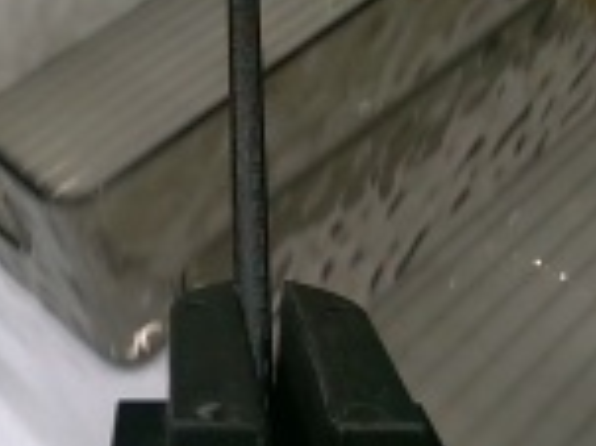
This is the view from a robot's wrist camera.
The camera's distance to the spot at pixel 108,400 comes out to 25.1 cm.
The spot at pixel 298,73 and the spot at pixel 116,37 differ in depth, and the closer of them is the spot at pixel 298,73.
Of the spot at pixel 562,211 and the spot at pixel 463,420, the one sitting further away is the spot at pixel 562,211.
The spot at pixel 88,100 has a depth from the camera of 34.7 cm.
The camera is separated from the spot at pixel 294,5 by 38.5 cm.
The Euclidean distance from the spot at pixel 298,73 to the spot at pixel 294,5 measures 15.2 cm.
